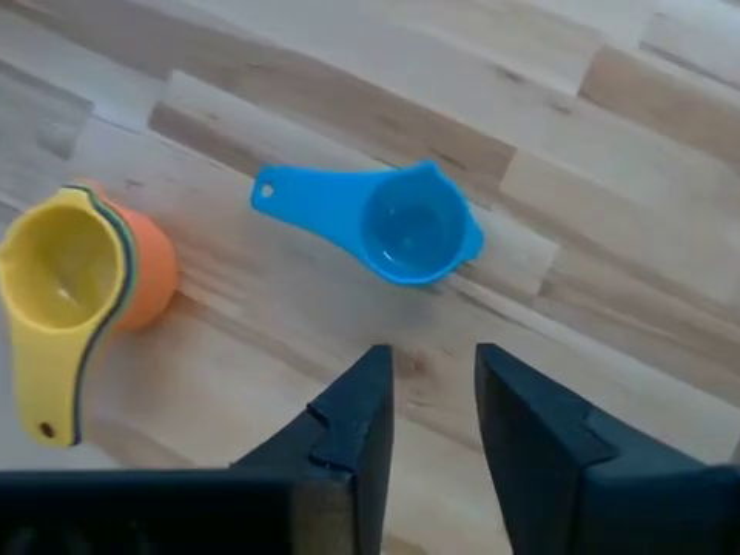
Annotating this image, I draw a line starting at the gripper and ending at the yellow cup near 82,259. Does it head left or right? Left.
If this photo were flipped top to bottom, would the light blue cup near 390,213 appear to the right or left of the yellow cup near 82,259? Right.
